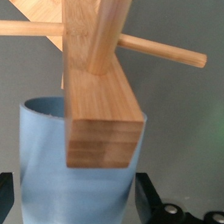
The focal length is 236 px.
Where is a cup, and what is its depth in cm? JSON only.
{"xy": [70, 196], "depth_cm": 12.2}
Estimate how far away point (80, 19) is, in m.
0.16
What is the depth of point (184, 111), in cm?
52.5
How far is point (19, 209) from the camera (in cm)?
68.5
